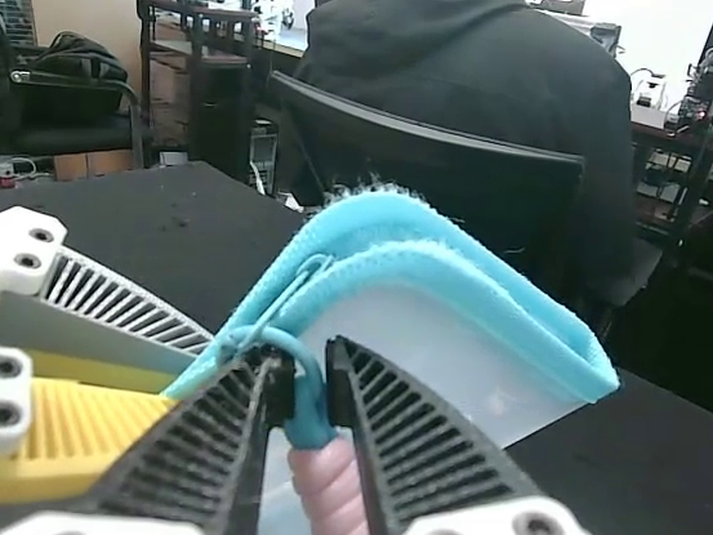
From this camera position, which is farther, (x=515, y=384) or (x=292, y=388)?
(x=515, y=384)

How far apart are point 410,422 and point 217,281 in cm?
40.4

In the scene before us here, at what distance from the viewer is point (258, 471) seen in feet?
0.34

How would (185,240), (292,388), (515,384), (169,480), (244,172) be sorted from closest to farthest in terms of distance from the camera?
(169,480), (292,388), (515,384), (185,240), (244,172)

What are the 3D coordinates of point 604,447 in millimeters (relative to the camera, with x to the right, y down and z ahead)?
(159, 115, 380)

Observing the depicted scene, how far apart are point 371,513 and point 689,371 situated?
1.54 metres

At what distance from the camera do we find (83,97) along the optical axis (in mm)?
1816

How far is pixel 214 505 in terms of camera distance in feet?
0.28

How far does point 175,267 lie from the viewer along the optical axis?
1.640 feet

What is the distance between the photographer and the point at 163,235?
1.798 feet

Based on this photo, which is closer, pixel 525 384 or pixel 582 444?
pixel 525 384

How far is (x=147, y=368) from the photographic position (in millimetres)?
182

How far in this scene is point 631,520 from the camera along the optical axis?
333mm

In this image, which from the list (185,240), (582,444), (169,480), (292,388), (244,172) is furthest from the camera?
(244,172)

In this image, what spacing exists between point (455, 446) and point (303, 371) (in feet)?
0.15

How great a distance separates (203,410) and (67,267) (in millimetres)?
89

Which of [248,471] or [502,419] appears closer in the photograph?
[248,471]

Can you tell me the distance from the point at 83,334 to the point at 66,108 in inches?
74.92

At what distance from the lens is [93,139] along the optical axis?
182.3 centimetres

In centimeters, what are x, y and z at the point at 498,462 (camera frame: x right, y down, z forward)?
(2.2, 3.1, 9.3)

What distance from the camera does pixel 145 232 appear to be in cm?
54.9

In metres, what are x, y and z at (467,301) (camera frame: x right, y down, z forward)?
(0.029, 0.009, 0.155)

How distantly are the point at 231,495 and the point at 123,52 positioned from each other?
8.097 feet
